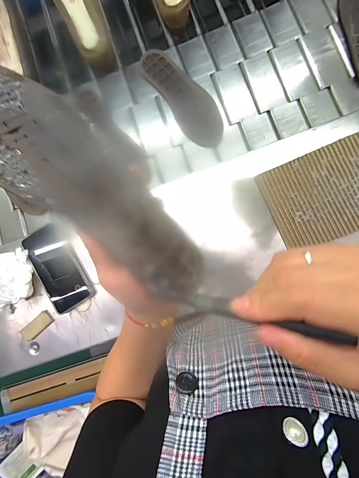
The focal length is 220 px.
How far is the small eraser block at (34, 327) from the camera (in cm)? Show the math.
Edges: (22, 338), (50, 314)
Real span ~ 7.1 cm
Span in the image = sqrt((50 - 22)**2 + (338 - 314)**2) = 37 px
Distance from the camera = focal length * real span / span in the image = 220 * 7.1 / 37 = 42.2 cm
